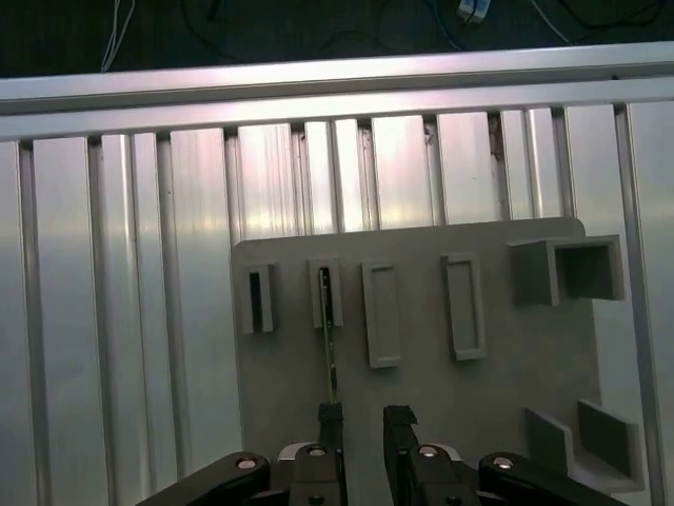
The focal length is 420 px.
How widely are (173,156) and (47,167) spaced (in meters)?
0.073

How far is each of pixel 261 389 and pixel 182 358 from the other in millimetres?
50

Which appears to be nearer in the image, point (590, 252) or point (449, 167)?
point (590, 252)

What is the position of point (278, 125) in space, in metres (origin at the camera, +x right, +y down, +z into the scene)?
(-0.034, -0.079, 0.248)

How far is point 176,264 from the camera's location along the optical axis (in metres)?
0.245

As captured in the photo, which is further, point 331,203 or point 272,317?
point 331,203

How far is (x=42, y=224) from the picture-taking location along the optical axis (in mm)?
241

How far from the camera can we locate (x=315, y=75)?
24.8 centimetres

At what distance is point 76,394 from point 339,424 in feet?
0.597

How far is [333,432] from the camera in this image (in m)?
0.128

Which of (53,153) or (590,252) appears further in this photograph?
(53,153)

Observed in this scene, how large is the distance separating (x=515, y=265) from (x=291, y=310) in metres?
0.130

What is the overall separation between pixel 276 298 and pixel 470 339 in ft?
0.361

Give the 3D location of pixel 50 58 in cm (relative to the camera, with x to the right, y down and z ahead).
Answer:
(-74.0, -52.1, 107.1)

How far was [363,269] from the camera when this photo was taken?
228 mm

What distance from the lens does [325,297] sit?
0.218 meters

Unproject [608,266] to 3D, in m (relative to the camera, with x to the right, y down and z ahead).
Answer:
(0.137, 0.004, 0.208)

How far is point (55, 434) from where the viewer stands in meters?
0.236

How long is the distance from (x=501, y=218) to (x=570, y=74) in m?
0.101

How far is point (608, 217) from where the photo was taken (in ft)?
0.827

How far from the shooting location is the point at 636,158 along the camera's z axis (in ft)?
0.834
